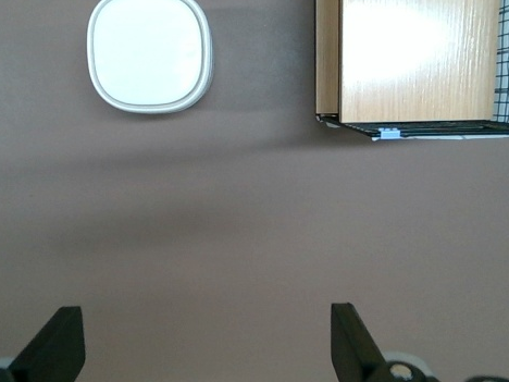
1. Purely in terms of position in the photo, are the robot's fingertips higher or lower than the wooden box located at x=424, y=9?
In the photo, the robot's fingertips appear lower than the wooden box located at x=424, y=9.
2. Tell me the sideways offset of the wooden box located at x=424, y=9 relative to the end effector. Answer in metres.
Best guess: 0.192 metres to the right.
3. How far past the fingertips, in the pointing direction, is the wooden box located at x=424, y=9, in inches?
11.0 inches.
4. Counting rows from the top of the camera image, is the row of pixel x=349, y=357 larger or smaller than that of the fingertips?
The row number is larger for pixel x=349, y=357.
